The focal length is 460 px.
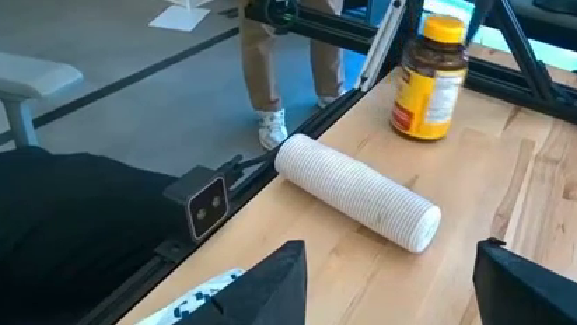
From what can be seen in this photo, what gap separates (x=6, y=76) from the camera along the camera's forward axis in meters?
0.776

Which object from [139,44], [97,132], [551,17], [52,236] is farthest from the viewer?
[139,44]

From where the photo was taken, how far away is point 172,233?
378 mm

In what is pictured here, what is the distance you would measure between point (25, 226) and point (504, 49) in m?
0.779

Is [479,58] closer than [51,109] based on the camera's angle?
Yes

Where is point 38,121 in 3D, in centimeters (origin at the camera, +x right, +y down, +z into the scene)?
(-101.3, -16.7, 202.2)

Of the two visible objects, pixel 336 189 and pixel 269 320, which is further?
pixel 336 189

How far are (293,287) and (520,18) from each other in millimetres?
866

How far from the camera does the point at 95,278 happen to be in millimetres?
658

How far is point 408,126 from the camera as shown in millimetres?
517

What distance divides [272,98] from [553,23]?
122.1cm

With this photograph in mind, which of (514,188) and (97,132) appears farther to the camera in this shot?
(97,132)

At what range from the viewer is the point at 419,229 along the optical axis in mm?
362

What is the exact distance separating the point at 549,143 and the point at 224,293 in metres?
0.569

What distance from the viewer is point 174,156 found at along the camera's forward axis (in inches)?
73.19

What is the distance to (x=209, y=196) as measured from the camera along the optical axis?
1.237 feet

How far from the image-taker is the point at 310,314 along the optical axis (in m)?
0.339

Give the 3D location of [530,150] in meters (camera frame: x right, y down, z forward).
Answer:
(0.296, -0.015, 0.520)

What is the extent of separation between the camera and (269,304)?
74 mm

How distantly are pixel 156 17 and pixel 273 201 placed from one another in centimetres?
279.2

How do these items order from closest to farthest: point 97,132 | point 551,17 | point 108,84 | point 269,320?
point 269,320 → point 551,17 → point 97,132 → point 108,84

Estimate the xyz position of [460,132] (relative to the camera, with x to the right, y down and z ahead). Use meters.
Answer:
(0.216, -0.038, 0.546)

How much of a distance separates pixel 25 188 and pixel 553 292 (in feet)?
2.423
